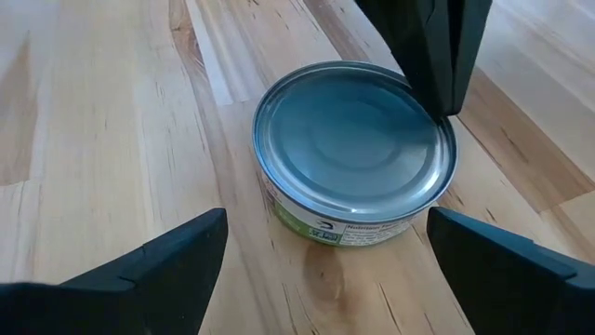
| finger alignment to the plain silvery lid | Right: 0.8 cm, up: 2.7 cm. |
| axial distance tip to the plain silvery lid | 2.3 cm. |
